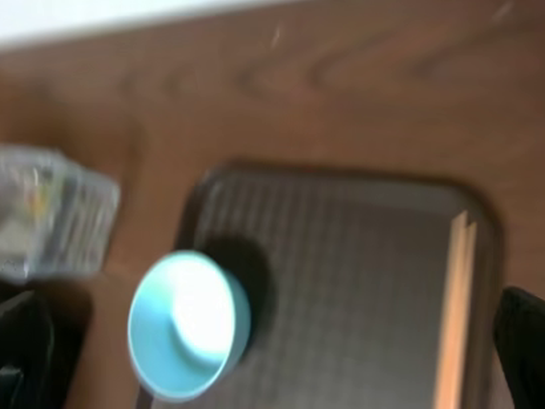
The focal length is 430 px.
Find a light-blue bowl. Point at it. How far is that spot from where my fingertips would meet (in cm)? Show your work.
Where the fingertips would meet: pixel (274, 326), depth ≈ 9.5 cm
Light-blue bowl: pixel (189, 315), depth ≈ 43.5 cm
Forward = object depth − fingertip depth = 43.5 − 9.5 = 34.0 cm
Right of the fingertips ≈ -8.6 cm
Down from the fingertips ≈ 11.4 cm
Straight-line distance = √(forward² + right² + down²) = √(34.0² + (-8.6)² + 11.4²) = 36.9 cm
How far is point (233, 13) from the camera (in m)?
0.532
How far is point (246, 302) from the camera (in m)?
0.402
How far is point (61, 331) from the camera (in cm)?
49.4
